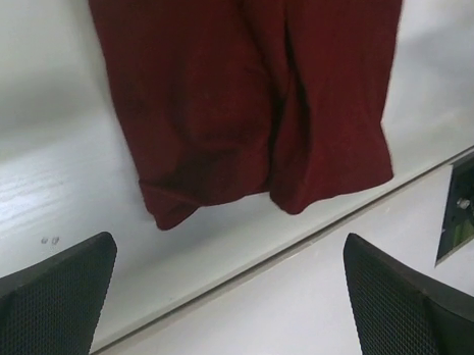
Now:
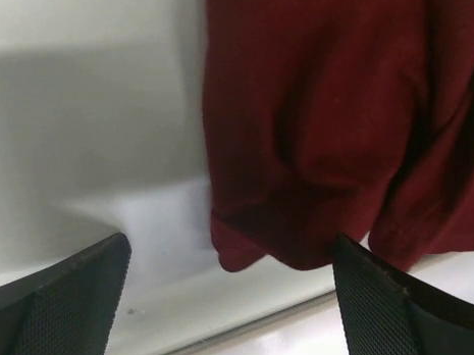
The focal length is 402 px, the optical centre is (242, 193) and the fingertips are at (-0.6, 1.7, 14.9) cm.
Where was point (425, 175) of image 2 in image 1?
[290, 131]
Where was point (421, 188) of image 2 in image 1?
[290, 141]
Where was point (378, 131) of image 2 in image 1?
[244, 104]
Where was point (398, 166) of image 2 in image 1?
[269, 130]
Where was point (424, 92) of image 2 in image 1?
[267, 76]
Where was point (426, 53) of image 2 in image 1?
[258, 52]
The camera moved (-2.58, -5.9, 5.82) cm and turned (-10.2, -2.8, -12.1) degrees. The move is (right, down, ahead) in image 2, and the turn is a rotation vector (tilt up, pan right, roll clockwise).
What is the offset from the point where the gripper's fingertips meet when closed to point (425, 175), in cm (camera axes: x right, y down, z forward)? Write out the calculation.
In image 1: (290, 131)
Lens distortion: small
Corrected for the turn = (290, 131) rotated by (10.2, 2.8, 12.1) degrees = (333, 69)
Disparity in y = 69 - 175 = -106 px
Pixels from centre = 69 - 193 = -124 px
Depth = (focal length * move down - pixels from centre * move ahead) / disparity = (402 * (-5.9) - (-124) * 5.82) / (-106) = (-2371.8 - (-721.68)) / (-106) = -1650.12 / (-106) = 15.6 cm
Right of the camera = (x - centre x) * depth / focal length = (425 - 242) * 15.6 / 402 = 7.1 cm
Down from the camera = (y - centre y) * depth / focal length = (175 - 193) * 15.6 / 402 = -0.7 cm
From the fingertips = (right, down, depth) - fingertips = (7.1, -0.7, 15.6) - (-0.6, 1.7, 14.9) = (7.7, -2.4, 0.7) cm
Would closing now pinch that exact spot? no
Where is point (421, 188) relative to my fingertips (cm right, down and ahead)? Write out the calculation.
In image 1: (290, 141)
Lens distortion: small
Corrected for the turn = (290, 141) rotated by (10.2, 2.8, 12.1) degrees = (330, 80)
Disparity in y = 80 - 188 = -108 px
Pixels from centre = 80 - 193 = -113 px
Depth = (focal length * move down - pixels from centre * move ahead) / disparity = (402 * (-5.9) - (-113) * 5.82) / (-108) = (-2371.8 - (-657.66)) / (-108) = -1714.14 / (-108) = 15.9 cm
Right of the camera = (x - centre x) * depth / focal length = (421 - 242) * 15.9 / 402 = 7.1 cm
Down from the camera = (y - centre y) * depth / focal length = (188 - 193) * 15.9 / 402 = -0.2 cm
From the fingertips = (right, down, depth) - fingertips = (7.1, -0.2, 15.9) - (-0.6, 1.7, 14.9) = (7.7, -1.9, 1.0) cm
Would closing now pinch that exact spot? no
